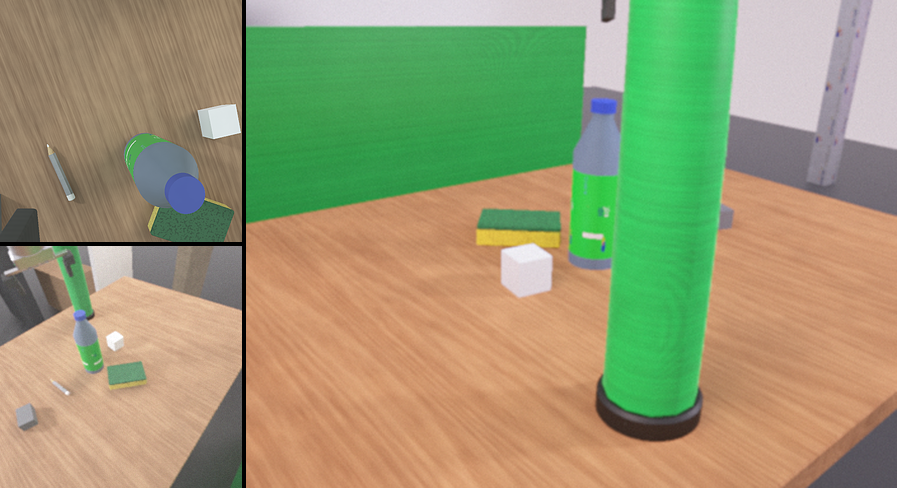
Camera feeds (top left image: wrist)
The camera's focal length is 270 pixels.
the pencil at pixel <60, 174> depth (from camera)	39.5 cm.
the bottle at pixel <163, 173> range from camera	23.6 cm.
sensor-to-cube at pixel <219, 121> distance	37.6 cm.
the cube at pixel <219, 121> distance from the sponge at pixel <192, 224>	15.9 cm.
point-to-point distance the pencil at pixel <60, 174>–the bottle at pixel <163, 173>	20.4 cm.
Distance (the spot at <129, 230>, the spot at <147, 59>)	26.5 cm.
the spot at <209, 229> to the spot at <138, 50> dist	29.0 cm.
